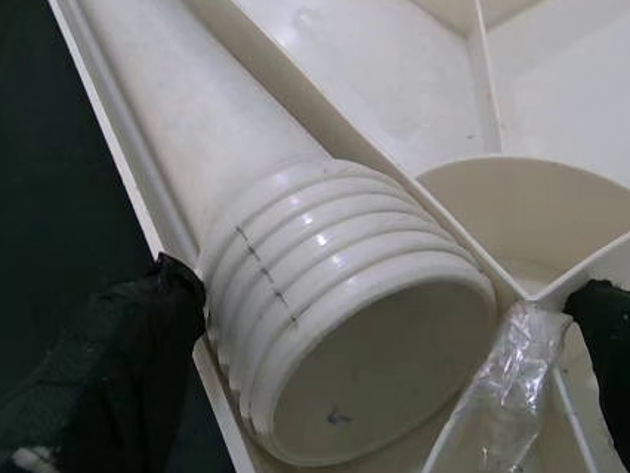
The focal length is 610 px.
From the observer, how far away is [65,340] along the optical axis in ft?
0.240

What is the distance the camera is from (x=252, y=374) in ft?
0.319

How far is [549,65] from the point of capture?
20.0cm

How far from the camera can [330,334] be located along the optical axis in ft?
0.312

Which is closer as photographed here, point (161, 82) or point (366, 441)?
point (366, 441)

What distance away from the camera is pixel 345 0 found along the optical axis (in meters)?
0.259

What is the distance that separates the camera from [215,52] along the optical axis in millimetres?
173

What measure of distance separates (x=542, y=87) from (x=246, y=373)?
0.482 ft

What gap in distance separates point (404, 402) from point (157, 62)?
0.116m

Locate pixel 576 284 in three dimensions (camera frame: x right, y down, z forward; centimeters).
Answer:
(4.4, 0.8, 10.0)

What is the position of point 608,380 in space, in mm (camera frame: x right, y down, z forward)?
(44, 21, 87)

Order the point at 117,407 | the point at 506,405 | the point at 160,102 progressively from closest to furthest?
the point at 117,407 → the point at 506,405 → the point at 160,102

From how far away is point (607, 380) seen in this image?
0.087 meters

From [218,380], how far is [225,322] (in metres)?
0.011

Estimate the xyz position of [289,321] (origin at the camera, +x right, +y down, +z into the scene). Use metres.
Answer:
(-0.004, 0.013, 0.092)

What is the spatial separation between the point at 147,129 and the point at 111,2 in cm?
7.1

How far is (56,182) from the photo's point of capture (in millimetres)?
254

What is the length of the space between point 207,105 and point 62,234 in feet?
0.366

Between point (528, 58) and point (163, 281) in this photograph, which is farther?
point (528, 58)

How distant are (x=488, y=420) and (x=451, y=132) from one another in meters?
0.118

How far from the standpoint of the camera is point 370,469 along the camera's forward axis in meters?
0.127

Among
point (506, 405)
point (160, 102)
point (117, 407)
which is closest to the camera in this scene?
point (117, 407)

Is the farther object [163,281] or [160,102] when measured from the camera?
[160,102]
